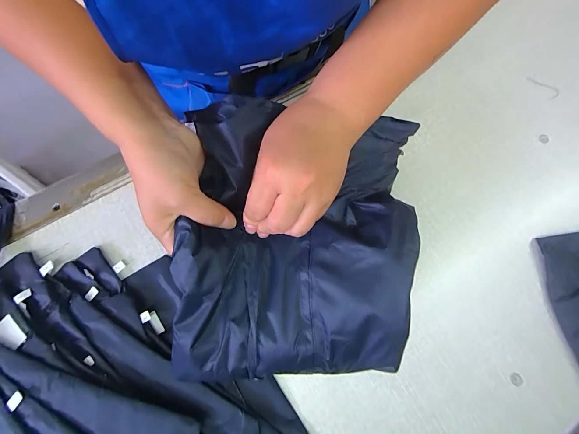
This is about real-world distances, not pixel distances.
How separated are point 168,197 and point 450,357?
0.366 meters

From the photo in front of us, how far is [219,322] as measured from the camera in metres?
0.249

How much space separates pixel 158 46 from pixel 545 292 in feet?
1.629

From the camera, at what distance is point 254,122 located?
0.787ft

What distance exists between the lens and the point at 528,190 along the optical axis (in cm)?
38.5

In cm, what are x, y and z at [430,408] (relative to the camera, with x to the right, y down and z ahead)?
(16.5, 22.4, 32.2)

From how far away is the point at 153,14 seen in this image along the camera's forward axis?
153 mm

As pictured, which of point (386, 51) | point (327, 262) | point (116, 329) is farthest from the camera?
point (116, 329)

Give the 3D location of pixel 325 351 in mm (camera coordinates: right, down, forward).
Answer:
(32, 119, 245)

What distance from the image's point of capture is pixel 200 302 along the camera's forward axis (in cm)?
23.9

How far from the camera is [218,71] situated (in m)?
0.232

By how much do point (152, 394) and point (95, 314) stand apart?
0.363ft

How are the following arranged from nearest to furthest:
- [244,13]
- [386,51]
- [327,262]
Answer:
[244,13] < [386,51] < [327,262]

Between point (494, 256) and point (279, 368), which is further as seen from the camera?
point (494, 256)

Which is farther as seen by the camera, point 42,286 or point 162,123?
point 42,286

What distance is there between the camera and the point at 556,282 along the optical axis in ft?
1.162

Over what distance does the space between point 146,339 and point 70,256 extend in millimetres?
145

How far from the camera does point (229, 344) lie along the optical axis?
9.67 inches

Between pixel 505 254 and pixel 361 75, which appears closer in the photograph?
pixel 361 75

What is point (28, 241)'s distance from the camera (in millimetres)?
348

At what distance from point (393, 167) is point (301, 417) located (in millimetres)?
296

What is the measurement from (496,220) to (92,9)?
18.19 inches

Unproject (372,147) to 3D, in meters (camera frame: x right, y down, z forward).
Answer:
(0.078, -0.066, 0.260)
